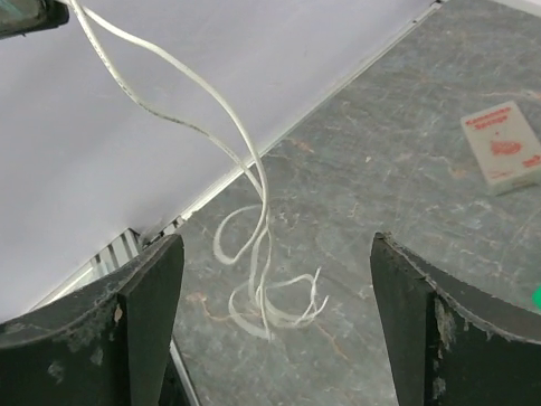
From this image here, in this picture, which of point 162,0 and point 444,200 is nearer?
point 444,200

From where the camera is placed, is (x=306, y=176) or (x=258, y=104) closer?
(x=306, y=176)

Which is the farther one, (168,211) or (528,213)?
(168,211)

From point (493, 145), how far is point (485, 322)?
50.7cm

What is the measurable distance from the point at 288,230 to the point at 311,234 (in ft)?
0.119

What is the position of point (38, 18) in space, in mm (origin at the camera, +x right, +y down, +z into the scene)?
(-59, -47, 111)

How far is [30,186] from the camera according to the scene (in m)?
0.654

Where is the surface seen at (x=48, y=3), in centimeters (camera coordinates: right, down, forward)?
(-5.7, -5.2, 11.3)

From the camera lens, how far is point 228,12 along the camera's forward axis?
25.08 inches

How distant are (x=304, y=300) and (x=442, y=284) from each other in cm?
47.4

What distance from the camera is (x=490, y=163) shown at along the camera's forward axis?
507 millimetres

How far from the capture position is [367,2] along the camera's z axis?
73.8 centimetres

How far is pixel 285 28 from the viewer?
27.35 inches

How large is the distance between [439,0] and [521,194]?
43.7 cm

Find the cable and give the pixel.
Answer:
(245, 148)

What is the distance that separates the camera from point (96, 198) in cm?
72.1

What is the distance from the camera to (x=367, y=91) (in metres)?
0.699

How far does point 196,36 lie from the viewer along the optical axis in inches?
25.02
